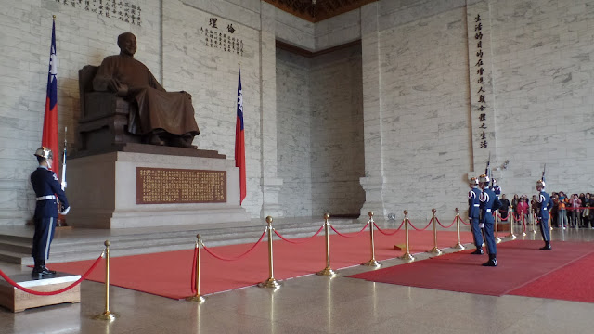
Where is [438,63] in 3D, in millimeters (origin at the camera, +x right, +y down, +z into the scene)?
(3593, -2627, 11859)

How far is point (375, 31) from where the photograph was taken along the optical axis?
12.9 metres

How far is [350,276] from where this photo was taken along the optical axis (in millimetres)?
4375

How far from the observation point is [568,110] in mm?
10016

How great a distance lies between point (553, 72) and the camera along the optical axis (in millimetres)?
10250

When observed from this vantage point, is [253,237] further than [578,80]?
No

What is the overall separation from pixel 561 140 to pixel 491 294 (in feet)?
26.4

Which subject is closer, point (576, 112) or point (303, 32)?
point (576, 112)

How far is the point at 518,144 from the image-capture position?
34.8 ft

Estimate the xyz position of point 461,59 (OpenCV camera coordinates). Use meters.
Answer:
(4.06, -2.64, 11.52)

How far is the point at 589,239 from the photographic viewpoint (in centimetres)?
730

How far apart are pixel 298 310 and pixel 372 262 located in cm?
209

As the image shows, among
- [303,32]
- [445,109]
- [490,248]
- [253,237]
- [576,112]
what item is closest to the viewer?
[490,248]

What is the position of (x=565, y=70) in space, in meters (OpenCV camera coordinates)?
(5.81, -2.10, 10.10)

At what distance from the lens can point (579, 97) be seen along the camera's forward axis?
9914mm

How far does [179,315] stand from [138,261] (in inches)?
102

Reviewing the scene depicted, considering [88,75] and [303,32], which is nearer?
[88,75]

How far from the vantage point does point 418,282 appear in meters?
3.95

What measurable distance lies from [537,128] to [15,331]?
10533 millimetres

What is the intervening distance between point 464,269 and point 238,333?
284 centimetres

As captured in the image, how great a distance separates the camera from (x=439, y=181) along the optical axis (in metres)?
11.7

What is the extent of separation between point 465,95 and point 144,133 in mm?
7659

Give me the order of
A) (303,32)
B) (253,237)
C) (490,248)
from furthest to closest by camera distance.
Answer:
(303,32)
(253,237)
(490,248)
